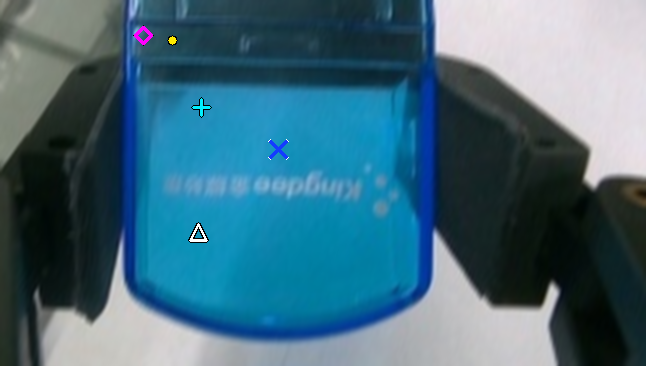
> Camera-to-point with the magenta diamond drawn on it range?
Roughly 9.3 centimetres.
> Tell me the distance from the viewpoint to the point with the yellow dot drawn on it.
9.3 centimetres or so.
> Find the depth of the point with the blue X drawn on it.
Depth: 9.4 centimetres.
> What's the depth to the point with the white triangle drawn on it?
Roughly 9.0 centimetres from the viewpoint.
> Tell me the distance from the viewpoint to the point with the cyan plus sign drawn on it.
9.3 centimetres, roughly.
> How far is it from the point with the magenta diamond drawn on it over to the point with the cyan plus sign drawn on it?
They're about 1.6 centimetres apart.
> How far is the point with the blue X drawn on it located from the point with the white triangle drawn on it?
Best guess: 1.9 centimetres.
